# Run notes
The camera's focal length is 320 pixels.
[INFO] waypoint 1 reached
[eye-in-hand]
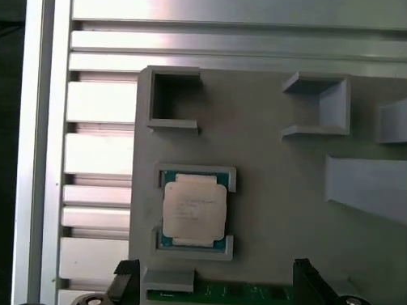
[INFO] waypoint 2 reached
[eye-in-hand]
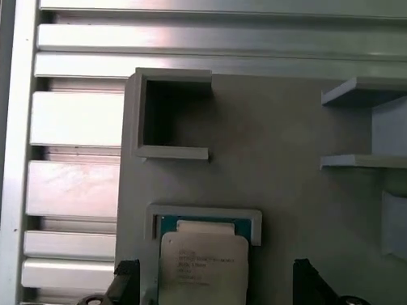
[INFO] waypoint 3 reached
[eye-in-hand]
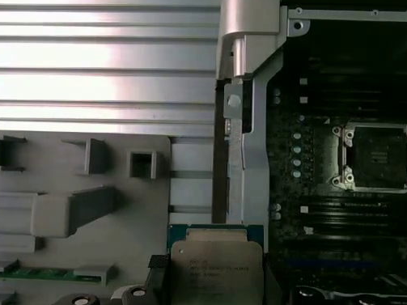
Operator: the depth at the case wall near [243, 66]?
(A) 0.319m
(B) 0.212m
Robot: B
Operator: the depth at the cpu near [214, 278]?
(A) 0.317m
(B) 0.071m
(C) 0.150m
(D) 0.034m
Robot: C
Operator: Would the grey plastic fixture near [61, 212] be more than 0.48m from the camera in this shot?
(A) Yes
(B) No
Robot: B
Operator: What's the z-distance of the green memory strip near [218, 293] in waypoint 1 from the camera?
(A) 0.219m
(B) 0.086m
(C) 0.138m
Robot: A
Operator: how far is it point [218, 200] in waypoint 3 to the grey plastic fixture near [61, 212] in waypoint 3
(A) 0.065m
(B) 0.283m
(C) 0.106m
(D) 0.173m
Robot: D
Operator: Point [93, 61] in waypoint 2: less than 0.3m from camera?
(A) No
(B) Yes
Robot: B
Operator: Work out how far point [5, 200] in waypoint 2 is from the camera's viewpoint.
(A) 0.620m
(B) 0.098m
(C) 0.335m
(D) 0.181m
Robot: D
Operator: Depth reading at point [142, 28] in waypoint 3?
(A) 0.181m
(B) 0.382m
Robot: B
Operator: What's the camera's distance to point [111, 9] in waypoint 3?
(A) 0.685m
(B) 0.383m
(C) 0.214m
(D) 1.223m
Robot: B
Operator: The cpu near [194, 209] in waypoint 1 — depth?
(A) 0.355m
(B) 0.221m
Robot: B
